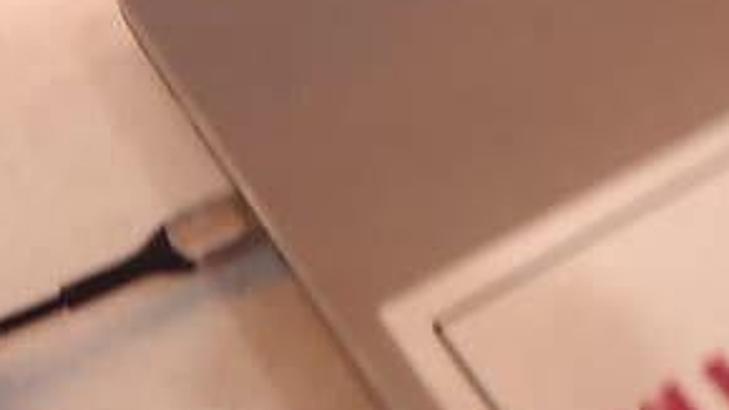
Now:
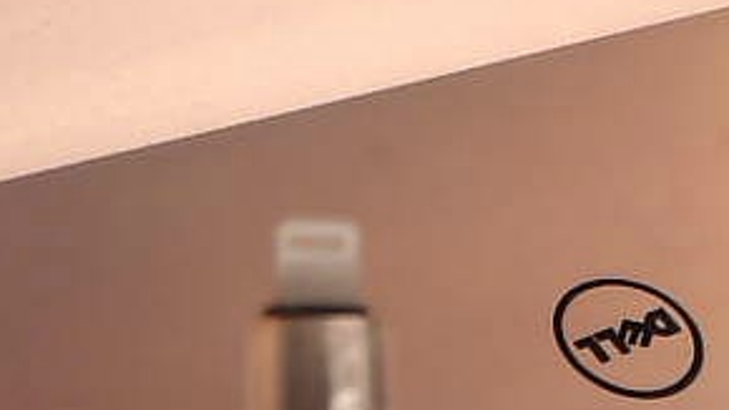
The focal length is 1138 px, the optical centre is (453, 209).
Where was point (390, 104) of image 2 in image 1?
out of view
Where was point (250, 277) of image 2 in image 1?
out of view
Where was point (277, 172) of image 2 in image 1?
out of view
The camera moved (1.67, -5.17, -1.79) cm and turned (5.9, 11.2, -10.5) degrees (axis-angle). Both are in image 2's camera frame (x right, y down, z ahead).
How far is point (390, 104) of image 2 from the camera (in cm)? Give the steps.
Match in image 1: out of view, so can't triangulate
Estimated depth ≈ 35.1 cm
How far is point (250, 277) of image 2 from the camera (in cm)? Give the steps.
Match in image 1: out of view, so can't triangulate
Estimated depth ≈ 29.3 cm
